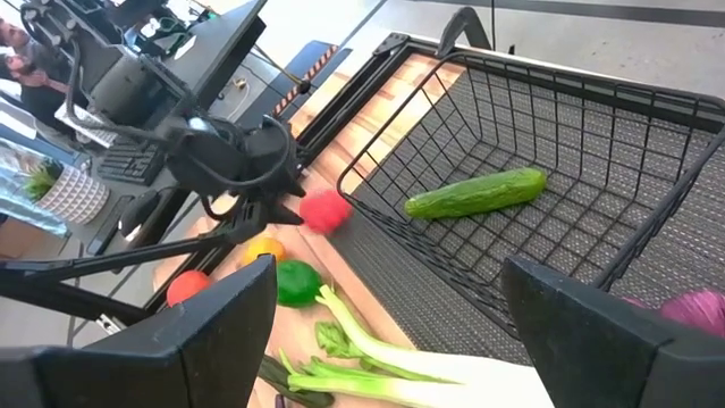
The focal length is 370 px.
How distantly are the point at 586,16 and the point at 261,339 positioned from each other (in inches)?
80.06

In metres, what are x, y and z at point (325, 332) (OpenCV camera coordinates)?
(-0.049, 0.168, 0.480)

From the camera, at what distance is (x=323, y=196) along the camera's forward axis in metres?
0.565

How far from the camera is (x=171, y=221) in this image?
2.864 feet

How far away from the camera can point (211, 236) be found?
681 millimetres

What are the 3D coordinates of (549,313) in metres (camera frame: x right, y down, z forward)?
(0.043, 0.025, 0.085)

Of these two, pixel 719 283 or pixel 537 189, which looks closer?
pixel 719 283

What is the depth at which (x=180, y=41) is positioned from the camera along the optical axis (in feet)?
3.955

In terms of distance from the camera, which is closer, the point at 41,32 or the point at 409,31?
the point at 41,32

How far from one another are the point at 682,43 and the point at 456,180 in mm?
1414

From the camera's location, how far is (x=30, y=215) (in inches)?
143.23

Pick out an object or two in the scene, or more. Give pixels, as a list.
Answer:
- black wire-mesh basket [635,125]

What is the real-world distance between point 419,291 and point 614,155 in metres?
0.265

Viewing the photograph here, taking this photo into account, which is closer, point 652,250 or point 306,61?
point 652,250

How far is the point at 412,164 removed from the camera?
56.1 cm

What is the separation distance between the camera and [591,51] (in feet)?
4.978

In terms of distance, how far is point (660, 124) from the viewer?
389mm

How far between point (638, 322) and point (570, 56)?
183.8cm
